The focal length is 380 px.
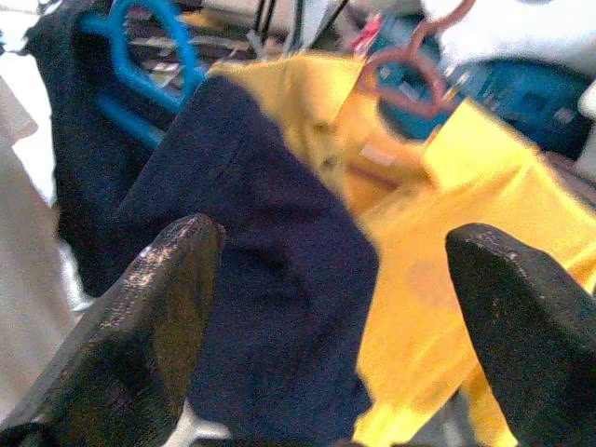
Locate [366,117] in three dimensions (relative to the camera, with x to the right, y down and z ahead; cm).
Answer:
(5.7, -8.3, 31.0)

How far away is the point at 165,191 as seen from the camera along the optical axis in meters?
0.199

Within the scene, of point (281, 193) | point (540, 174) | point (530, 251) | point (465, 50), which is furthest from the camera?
point (465, 50)

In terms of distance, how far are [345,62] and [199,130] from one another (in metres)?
0.163

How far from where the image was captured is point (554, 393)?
0.064 meters

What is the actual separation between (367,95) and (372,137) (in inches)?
1.35

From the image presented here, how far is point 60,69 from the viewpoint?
27.5cm

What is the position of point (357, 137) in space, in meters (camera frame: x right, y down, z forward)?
(0.051, -0.069, 0.320)

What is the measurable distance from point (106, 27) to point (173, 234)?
237mm

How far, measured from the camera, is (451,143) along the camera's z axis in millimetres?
284

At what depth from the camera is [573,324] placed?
61mm

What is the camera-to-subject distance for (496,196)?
11.81 inches

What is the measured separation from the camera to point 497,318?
79 millimetres

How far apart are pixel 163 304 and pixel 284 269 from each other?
156 mm

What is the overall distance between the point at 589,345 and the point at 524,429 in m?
0.025

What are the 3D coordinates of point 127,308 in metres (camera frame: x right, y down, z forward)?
(-0.028, 0.015, 0.062)

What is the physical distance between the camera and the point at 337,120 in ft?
1.042

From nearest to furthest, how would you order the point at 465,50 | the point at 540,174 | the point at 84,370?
the point at 84,370 < the point at 540,174 < the point at 465,50

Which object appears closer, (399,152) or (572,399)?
(572,399)

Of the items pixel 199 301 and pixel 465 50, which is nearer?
pixel 199 301

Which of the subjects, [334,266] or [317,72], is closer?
[334,266]

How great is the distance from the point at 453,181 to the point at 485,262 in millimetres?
221

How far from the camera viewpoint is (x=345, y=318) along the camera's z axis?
22.7 cm
